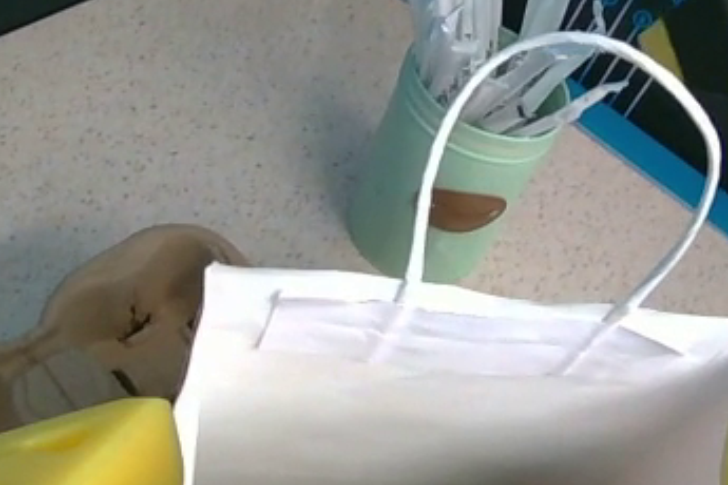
- What's the approach distance from the fingertips to the white paper bag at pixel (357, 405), in mm?
- ~161mm.
- How far do I need to slide sideways to line up with the white paper bag, in mm?
- 35mm left.
